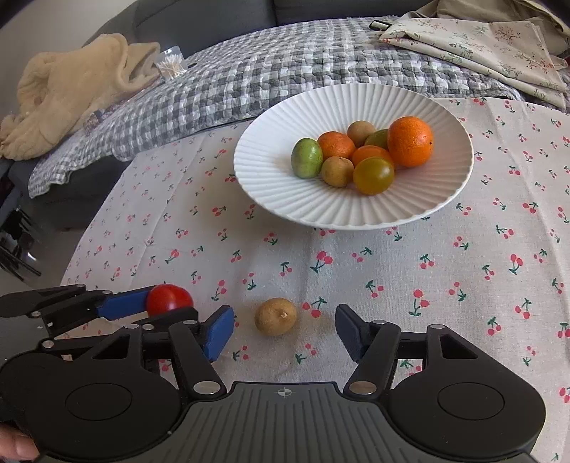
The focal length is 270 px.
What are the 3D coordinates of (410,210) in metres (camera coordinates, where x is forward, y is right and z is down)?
(0.159, 0.081, -0.023)

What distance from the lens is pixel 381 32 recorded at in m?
0.370

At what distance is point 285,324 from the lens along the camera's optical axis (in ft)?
0.550

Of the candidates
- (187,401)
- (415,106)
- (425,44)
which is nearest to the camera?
(187,401)

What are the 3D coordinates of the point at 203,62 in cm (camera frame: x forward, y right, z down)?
(52.1, -20.5, -45.6)

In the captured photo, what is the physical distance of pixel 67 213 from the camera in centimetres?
89.7

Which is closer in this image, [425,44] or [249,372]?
[249,372]

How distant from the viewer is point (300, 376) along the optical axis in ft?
0.516

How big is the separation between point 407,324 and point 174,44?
1084 mm

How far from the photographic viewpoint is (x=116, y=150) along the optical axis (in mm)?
473

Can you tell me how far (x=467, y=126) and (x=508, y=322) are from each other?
22.7cm

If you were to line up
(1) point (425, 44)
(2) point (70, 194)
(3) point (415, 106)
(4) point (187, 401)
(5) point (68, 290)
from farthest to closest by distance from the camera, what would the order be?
1. (2) point (70, 194)
2. (1) point (425, 44)
3. (3) point (415, 106)
4. (5) point (68, 290)
5. (4) point (187, 401)

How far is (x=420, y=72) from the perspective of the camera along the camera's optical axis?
26.4 centimetres

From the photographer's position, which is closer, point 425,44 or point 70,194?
point 425,44

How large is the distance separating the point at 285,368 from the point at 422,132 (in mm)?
203

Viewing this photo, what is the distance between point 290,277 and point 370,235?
70 mm

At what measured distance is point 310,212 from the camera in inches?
7.21

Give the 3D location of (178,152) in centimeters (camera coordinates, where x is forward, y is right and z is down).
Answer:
(38.6, -17.3, -15.2)

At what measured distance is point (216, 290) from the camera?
0.218m

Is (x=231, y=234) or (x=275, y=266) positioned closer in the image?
(x=275, y=266)

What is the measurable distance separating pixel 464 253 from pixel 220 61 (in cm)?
54.1

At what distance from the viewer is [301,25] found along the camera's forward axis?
55.2cm

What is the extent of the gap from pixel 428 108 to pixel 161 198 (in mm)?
340
